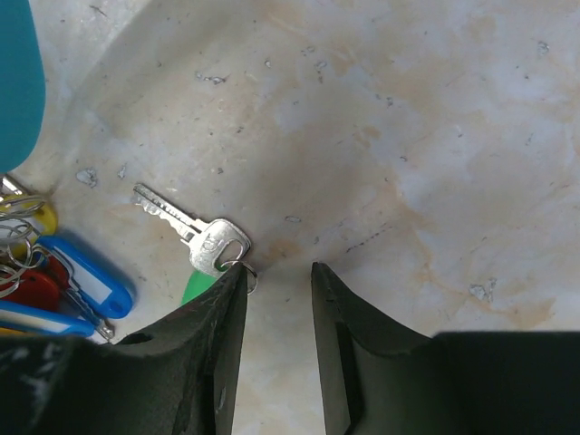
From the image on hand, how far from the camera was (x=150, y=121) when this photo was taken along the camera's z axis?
5.35 inches

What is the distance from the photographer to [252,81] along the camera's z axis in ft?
0.427

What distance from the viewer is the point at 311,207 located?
14.4 centimetres

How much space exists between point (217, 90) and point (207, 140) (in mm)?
19

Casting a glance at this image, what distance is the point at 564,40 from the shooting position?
0.123 meters

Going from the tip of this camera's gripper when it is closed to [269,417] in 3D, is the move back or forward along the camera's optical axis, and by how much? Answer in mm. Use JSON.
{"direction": "forward", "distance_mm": 28}

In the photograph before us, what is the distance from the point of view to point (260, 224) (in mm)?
146

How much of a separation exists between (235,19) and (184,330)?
10.6 centimetres

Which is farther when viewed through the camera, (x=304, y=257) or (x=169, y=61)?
(x=304, y=257)

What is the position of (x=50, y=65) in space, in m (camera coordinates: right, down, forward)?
(-0.089, -0.058, 0.131)

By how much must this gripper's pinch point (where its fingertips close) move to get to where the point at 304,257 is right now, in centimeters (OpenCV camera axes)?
(1.0, -0.4, 0.1)

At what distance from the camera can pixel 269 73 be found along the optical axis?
12.9 cm

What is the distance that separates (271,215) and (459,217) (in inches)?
3.00

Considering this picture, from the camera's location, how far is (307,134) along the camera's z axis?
0.135 metres

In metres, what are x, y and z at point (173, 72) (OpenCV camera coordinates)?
(-0.043, -0.054, 0.130)

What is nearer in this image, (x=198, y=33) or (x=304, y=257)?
(x=198, y=33)

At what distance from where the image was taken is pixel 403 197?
14.1 centimetres

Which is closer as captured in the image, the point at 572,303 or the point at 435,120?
the point at 435,120

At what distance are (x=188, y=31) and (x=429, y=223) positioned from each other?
0.383 ft

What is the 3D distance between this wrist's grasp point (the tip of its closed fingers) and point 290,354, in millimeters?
45

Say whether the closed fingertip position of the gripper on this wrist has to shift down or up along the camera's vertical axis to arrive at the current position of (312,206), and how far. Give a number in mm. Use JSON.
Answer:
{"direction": "up", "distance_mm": 26}

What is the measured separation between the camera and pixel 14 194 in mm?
144

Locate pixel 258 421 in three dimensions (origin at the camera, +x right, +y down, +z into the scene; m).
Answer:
(-0.016, 0.102, 0.178)

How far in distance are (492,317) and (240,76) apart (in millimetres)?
146

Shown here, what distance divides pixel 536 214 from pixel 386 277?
0.064 m
